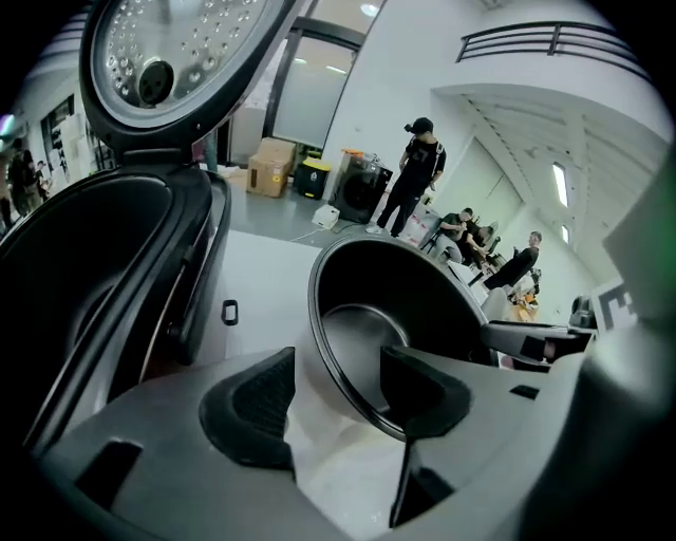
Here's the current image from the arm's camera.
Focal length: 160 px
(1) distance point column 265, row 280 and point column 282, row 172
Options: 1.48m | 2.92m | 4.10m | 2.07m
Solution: 2.07m
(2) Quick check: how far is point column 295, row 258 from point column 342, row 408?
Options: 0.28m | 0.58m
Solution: 0.28m
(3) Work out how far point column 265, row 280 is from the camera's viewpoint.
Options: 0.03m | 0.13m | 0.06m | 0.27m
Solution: 0.27m
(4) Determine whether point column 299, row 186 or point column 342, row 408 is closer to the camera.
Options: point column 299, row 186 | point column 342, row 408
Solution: point column 342, row 408
